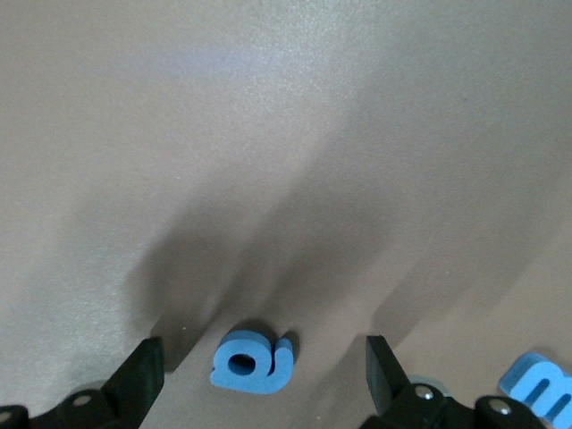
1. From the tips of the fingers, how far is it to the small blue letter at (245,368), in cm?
2.0 cm
